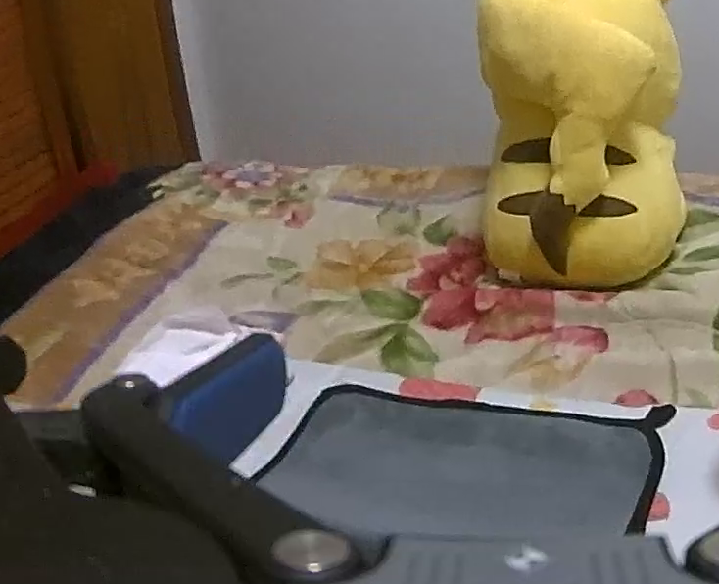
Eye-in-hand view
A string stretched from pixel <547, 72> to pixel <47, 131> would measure 0.788 meters.
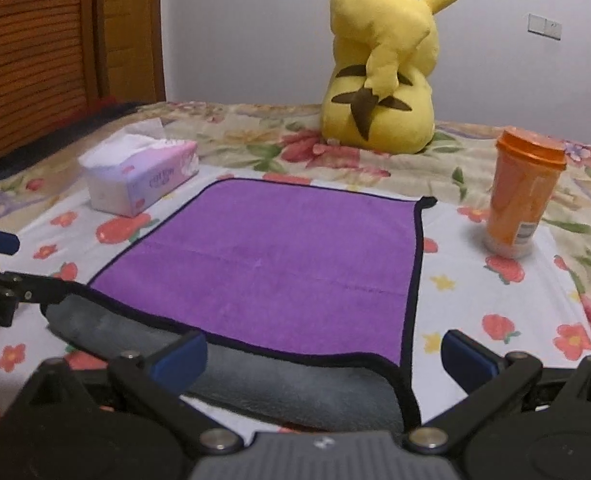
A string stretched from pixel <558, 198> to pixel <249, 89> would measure 1.589 meters.
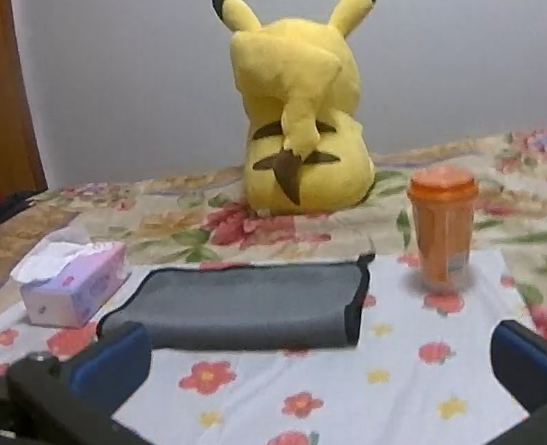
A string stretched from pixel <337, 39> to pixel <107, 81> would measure 1.356 meters.
